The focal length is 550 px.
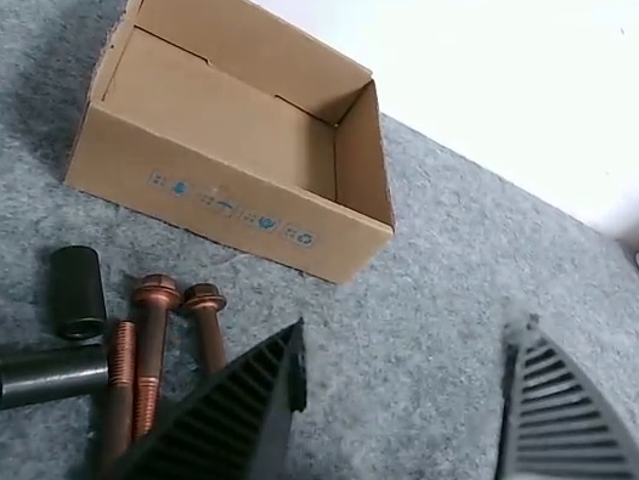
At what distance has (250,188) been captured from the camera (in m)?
0.251

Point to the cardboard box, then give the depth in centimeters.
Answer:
(213, 198), 25.6 centimeters

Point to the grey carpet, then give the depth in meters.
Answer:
(461, 209), 0.446 meters

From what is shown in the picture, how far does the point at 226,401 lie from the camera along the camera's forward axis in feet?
0.335

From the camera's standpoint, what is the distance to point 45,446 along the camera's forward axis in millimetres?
184

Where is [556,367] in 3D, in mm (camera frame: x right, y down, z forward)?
(45, 24, 101)

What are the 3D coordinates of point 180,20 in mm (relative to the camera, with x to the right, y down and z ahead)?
(-86, -136, 349)

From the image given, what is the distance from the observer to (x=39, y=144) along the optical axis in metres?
0.258

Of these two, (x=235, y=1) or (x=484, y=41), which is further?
(x=484, y=41)

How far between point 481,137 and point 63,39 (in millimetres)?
345

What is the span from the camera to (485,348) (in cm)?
34.6

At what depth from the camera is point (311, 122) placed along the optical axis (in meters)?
0.396

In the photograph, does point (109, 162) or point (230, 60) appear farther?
point (230, 60)

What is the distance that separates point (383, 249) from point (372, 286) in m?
0.037

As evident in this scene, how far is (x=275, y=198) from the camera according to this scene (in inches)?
10.07

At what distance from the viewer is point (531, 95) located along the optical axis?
470mm

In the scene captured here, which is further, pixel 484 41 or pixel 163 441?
pixel 484 41

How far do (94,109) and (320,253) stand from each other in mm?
125

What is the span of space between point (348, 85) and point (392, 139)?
0.278 feet
